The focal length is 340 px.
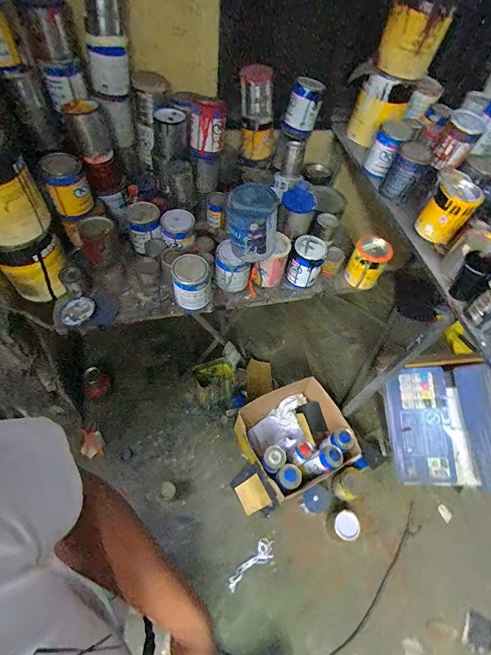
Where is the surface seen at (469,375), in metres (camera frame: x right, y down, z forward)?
(0.847, 0.181, 1.272)

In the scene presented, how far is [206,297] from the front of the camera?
38.90 inches

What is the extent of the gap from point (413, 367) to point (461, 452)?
1.160 feet

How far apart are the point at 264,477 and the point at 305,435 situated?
1.012ft

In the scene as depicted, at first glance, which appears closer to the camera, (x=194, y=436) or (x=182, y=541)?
(x=182, y=541)

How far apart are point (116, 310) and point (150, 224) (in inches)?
11.44

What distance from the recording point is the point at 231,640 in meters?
1.16

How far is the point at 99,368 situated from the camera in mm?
1453

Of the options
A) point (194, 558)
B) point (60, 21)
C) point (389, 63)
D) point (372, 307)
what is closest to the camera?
point (60, 21)

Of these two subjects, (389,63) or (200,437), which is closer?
(389,63)

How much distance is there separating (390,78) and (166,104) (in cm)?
71.5

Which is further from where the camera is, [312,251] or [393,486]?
[393,486]

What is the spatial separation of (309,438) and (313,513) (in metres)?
0.29

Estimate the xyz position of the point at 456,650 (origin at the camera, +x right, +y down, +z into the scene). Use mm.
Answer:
(753, 1149, 1201)

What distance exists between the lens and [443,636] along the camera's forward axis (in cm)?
121.5

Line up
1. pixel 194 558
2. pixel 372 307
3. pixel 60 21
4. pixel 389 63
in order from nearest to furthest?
pixel 60 21 → pixel 389 63 → pixel 194 558 → pixel 372 307

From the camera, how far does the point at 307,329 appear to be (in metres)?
1.95

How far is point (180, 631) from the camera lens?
396mm

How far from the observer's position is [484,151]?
4.012 feet

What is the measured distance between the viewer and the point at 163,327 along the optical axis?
1.49m

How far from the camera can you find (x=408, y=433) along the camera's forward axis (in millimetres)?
1345

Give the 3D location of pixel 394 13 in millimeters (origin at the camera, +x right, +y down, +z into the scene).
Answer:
(429, -901, 968)

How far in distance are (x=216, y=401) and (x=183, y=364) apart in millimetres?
230
